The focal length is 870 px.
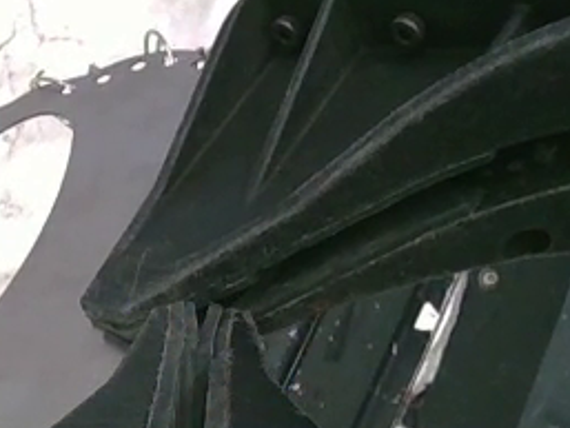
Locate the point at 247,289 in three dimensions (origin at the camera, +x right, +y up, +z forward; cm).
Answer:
(-0.7, -1.4, 16.4)

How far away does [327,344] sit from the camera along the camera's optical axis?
0.470 m

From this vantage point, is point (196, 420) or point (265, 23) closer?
point (196, 420)

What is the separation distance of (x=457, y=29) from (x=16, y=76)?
351 millimetres

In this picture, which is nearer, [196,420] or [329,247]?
[196,420]

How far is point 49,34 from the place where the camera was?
0.473 metres

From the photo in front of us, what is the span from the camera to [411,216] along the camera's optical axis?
0.164 metres

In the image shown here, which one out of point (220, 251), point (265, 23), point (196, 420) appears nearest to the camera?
point (196, 420)

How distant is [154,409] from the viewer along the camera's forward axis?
3.76 inches

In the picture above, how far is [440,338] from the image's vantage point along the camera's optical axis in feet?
1.579

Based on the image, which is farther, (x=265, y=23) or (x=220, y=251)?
(x=265, y=23)

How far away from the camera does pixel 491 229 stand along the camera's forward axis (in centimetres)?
16.4

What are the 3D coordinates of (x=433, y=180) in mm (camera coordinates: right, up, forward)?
(26, 6, 156)

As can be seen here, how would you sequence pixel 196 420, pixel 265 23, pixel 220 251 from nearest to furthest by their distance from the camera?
pixel 196 420, pixel 220 251, pixel 265 23

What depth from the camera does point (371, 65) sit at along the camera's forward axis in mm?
173

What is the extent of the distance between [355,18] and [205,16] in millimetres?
335

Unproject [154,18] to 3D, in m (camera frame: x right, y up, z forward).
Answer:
(-0.074, 0.110, 0.488)

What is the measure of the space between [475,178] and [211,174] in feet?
0.166

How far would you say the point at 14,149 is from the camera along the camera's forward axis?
45.4cm

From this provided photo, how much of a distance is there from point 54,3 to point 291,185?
0.360 meters

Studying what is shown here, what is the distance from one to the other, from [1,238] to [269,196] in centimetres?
31.6

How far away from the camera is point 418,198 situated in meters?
0.164
